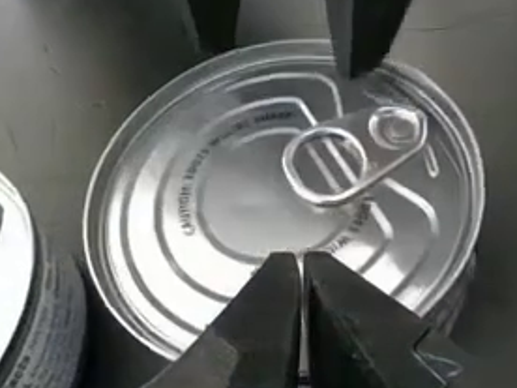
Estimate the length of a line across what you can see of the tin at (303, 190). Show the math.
Real size ≈ 8.4 cm
Edge pixels: (85, 217), (483, 169)
Size in the image = √((483 − 85)² + (217 − 169)²) = 401 px
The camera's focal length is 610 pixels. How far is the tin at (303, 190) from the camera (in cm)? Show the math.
Distance from the camera = focal length × real size / size in the image = 610 × 8.4 / 401 = 12.8 cm
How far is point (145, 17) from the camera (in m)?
0.223
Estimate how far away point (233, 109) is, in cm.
14.5
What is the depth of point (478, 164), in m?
0.118
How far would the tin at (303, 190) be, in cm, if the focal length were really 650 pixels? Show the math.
Distance from the camera = focal length × real size / size in the image = 650 × 8.4 / 401 = 13.6 cm
